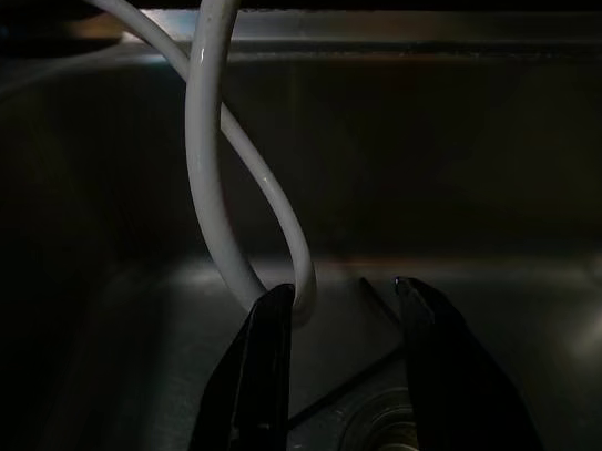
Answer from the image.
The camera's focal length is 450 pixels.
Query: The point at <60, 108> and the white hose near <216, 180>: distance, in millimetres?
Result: Estimated: 184 millimetres.
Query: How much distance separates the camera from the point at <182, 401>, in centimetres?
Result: 29.4 centimetres from the camera.
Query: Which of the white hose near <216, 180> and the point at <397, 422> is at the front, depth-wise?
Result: The white hose near <216, 180> is the nearer one.
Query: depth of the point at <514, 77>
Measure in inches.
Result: Estimated at 10.5 inches.
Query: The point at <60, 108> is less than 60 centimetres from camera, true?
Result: Yes
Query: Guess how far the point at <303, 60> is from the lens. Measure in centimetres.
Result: It's 26.0 centimetres away.
